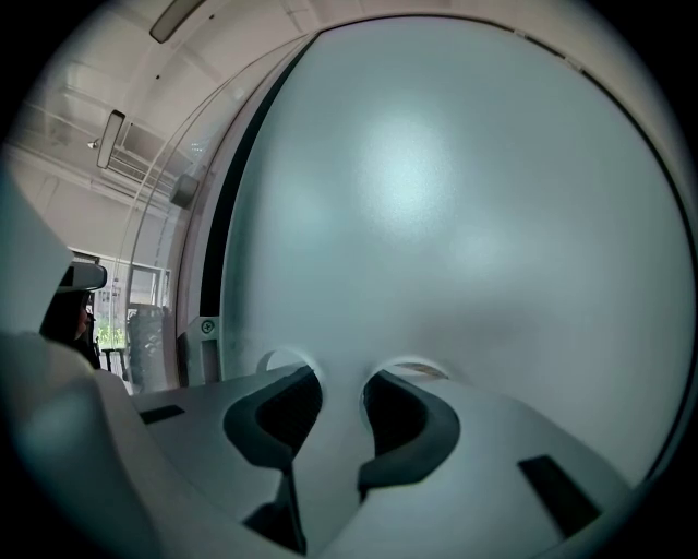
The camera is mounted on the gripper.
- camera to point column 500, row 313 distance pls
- around 4.1 in
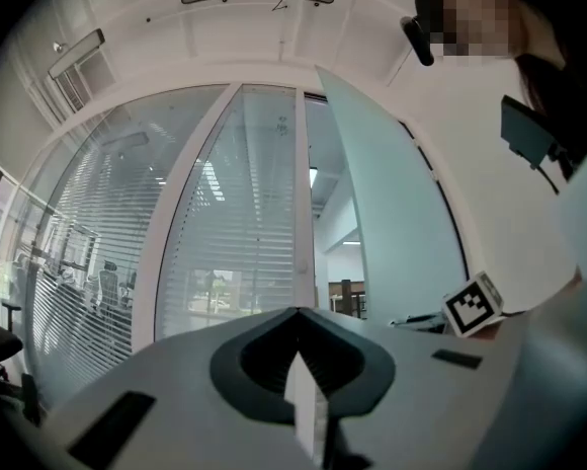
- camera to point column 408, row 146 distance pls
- around 33.9 in
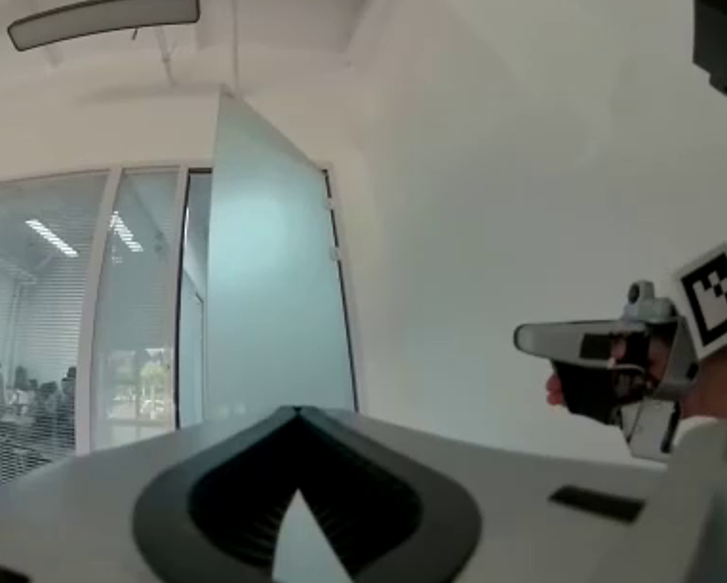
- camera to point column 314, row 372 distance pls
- around 46.9 in
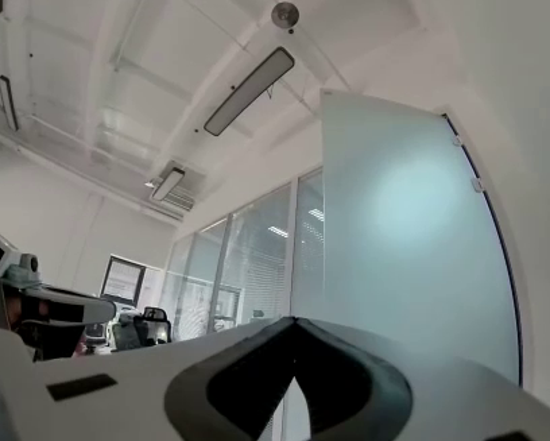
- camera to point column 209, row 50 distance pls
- around 76.4 in
